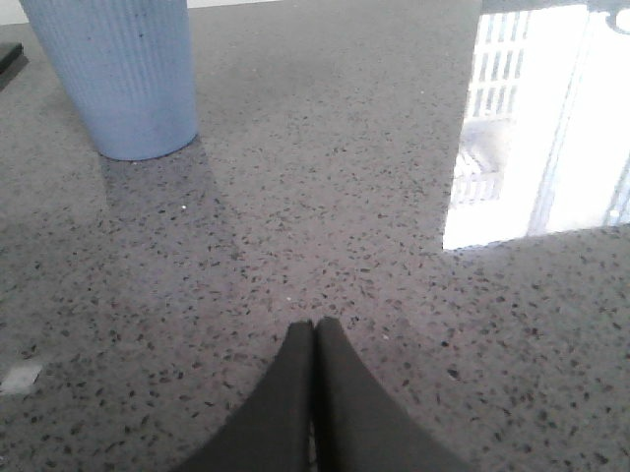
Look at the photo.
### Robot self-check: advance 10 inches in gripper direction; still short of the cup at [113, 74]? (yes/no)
No.

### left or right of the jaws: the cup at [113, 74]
left

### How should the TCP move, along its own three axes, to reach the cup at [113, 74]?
3.7 inches to the left, 2.3 inches up, 5.5 inches forward.

